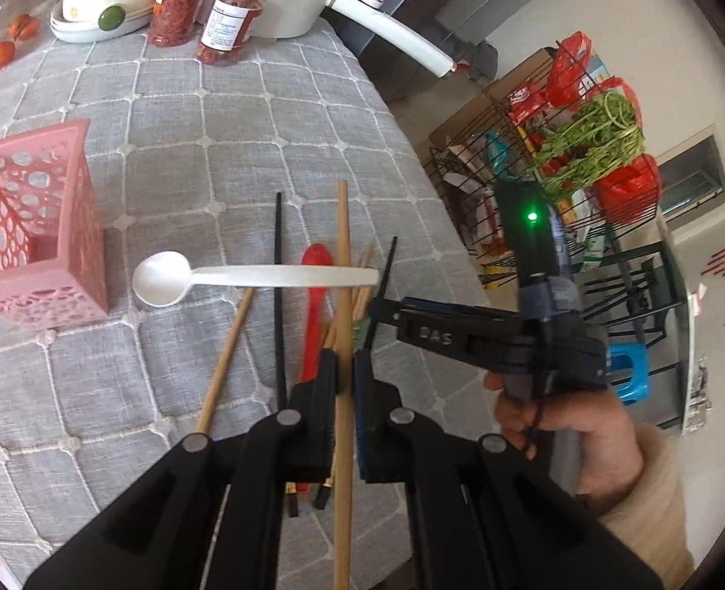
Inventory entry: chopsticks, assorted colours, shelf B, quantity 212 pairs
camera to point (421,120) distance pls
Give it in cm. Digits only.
103.5
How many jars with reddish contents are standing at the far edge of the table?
There are two jars with reddish contents.
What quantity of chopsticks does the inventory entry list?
The entry lists 212 pairs of chopsticks.
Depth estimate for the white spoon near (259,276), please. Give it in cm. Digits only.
12.7
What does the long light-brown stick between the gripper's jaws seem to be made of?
It seems to be made of wood.
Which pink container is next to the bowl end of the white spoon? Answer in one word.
Basket
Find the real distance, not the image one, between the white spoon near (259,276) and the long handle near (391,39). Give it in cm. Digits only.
39.6
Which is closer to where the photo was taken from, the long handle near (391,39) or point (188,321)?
point (188,321)
